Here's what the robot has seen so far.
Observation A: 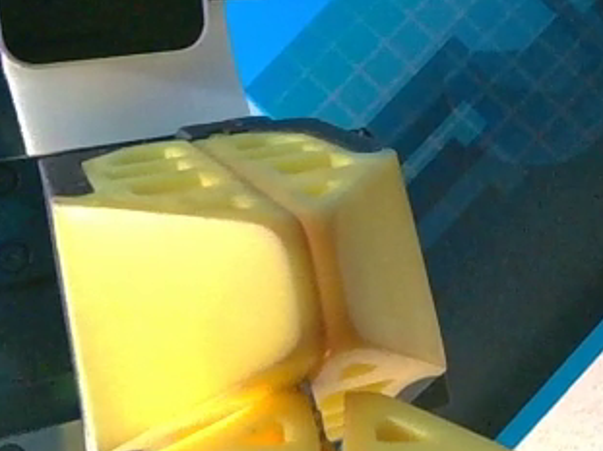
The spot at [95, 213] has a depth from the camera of 9.4cm.
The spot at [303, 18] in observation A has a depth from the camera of 74.1cm.
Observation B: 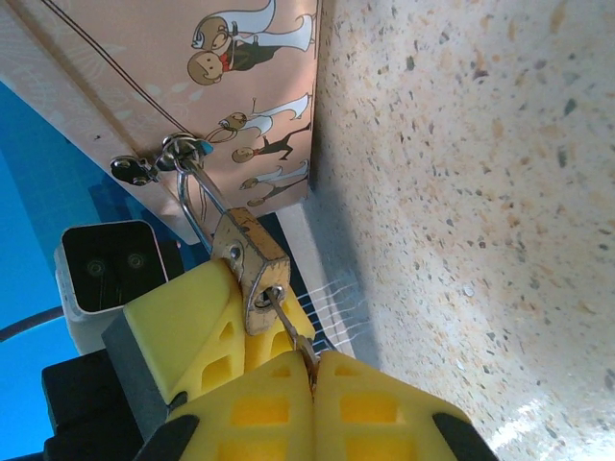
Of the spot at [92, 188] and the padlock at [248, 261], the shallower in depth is the padlock at [248, 261].
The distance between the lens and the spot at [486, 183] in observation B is 8.0cm.
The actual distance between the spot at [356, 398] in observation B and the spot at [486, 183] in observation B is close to 5.2cm.
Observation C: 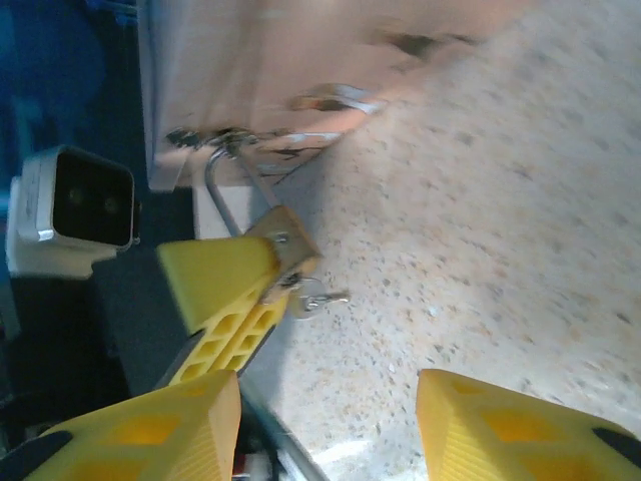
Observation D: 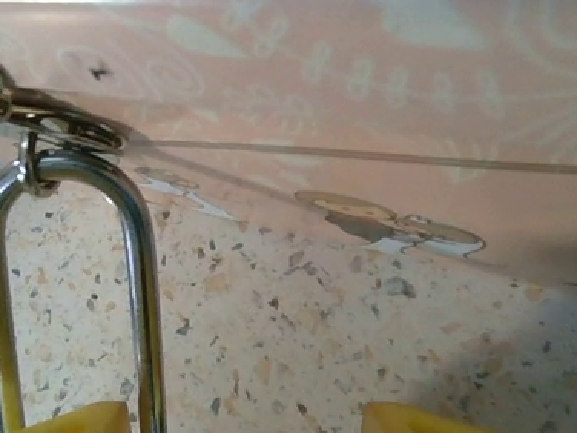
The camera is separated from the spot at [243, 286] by 12.3cm.
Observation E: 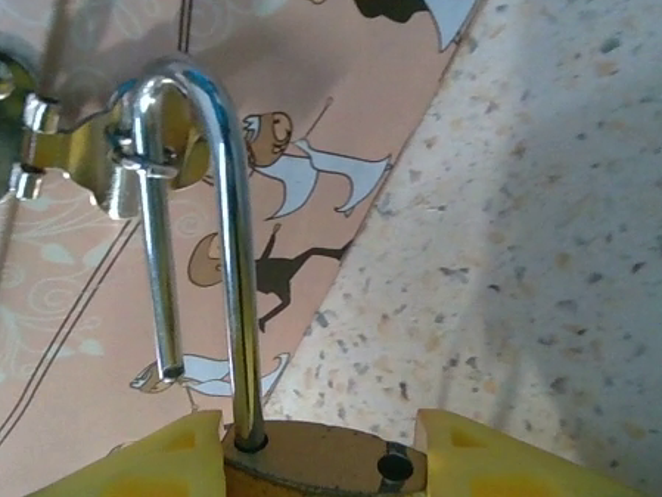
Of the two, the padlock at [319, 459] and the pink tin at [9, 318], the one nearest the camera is the padlock.
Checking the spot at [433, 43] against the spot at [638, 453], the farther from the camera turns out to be the spot at [433, 43].
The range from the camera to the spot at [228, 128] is 7.6cm.
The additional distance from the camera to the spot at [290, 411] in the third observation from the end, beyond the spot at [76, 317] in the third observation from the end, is 13.8cm.
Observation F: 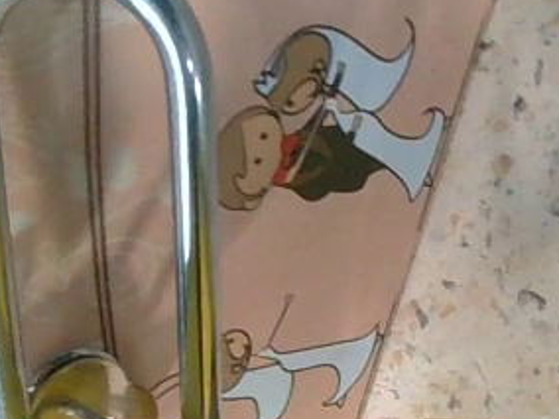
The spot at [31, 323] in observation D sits 13.6cm from the camera.
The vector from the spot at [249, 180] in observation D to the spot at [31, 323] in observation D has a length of 8.2cm.
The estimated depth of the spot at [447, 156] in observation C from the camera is 13.7cm.
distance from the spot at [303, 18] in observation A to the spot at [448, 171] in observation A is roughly 21.0cm
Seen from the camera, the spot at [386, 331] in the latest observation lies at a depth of 12.7cm.
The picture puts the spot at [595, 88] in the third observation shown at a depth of 9.4cm.
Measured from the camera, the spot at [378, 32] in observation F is 9.9cm away.
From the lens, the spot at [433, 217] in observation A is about 75.5cm away.
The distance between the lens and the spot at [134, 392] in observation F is 9.6cm.
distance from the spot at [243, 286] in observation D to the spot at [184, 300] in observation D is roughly 1.3cm
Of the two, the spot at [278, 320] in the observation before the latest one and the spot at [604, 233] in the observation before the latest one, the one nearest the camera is the spot at [604, 233] in the observation before the latest one.
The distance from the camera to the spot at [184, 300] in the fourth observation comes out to 12.6cm.
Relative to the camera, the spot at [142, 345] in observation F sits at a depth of 9.6cm.
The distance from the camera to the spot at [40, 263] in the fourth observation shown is 14.0cm.
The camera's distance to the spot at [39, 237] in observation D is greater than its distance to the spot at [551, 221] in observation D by 7.7cm.
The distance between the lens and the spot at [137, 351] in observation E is 11.9cm.
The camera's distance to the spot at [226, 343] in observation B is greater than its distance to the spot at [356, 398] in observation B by 3.6cm.
